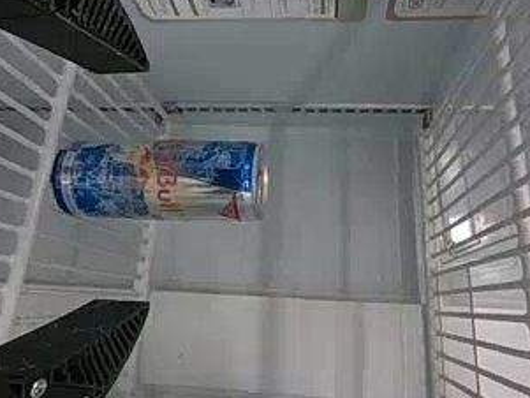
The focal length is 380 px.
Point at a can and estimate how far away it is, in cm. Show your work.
Position in the image: (205, 180)
Edge pixels: (51, 177), (266, 180)
Span in pixels = √((266 − 51)² + (180 − 177)²) = 215 px
Real span ≈ 13.5 cm
Distance = focal length × real span / span in pixels = 380 × 13.5 / 215 = 23.9 cm
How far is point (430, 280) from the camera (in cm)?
34.7
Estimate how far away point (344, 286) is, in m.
0.38
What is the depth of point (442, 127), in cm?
33.3
